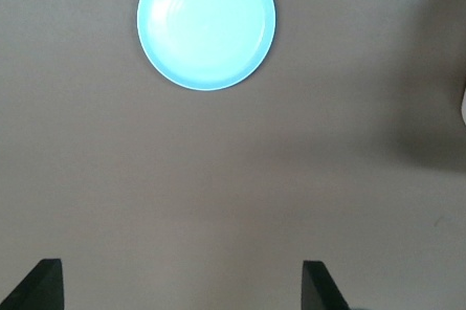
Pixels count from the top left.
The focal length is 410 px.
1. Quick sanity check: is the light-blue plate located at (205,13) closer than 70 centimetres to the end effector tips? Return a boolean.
True
